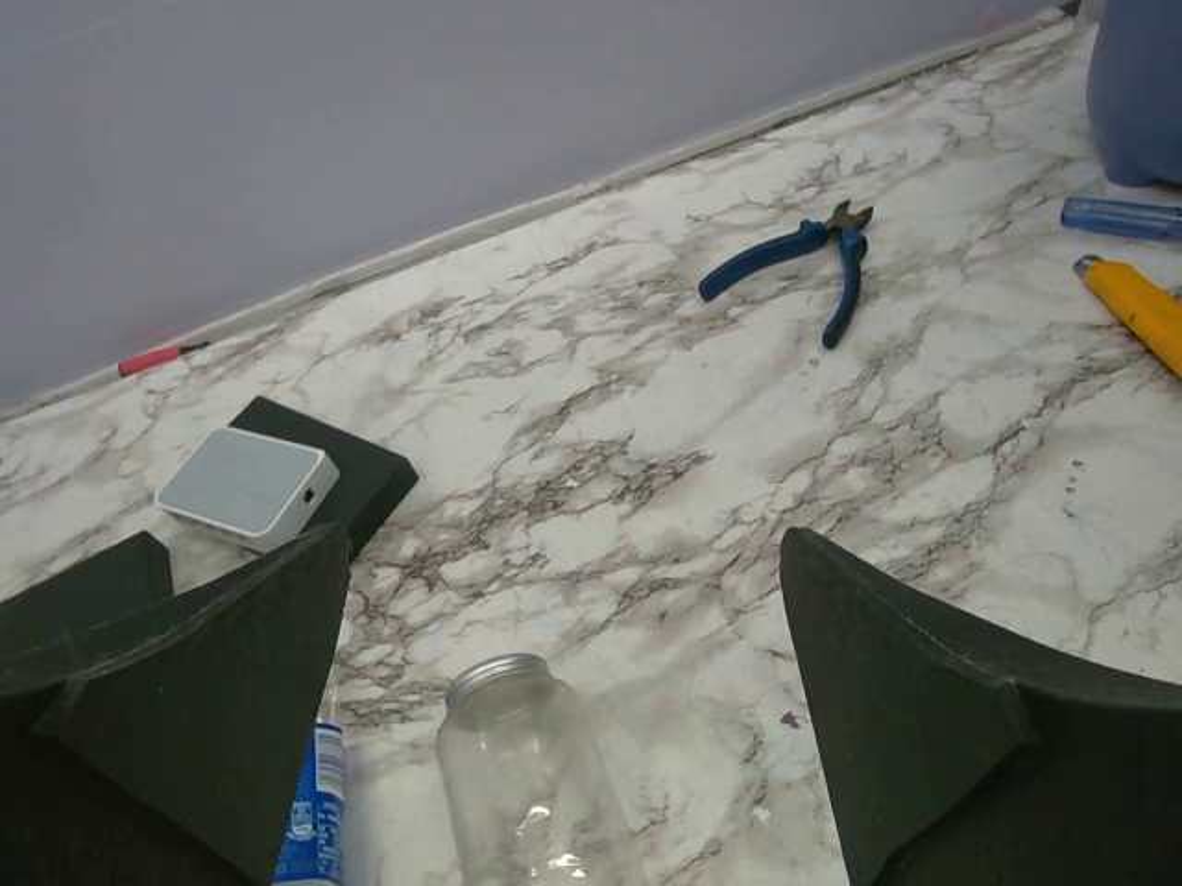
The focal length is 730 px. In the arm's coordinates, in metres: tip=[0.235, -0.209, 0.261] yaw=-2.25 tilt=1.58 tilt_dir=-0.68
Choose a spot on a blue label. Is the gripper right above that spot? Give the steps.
Blue label: at (309, 857)
Where the gripper would land: (676, 832)
Error right in the image ≈ -0.159 m
Error up in the image ≈ -0.014 m
Image right, in the arm's axes = (cos(yaw), sin(yaw)) = (cos(-2.25), sin(-2.25)) = (-0.628, -0.778)
Image up, in the arm's axes = (-sin(yaw), cos(yaw)) = (0.778, -0.628)
Move = error right × image right + error up × image up = -0.159 × (-0.628, -0.778) + (-0.014) × (0.778, -0.628) = (0.089, 0.132) m
Goal = tip + move = (0.235, -0.209) + (0.089, 0.132) = (0.324, -0.077) m
Distance to move = √(0.089² + 0.132²) = 0.159 m
Lined up (within 0.02 m)? 0.159 ≥ 0.02, so no
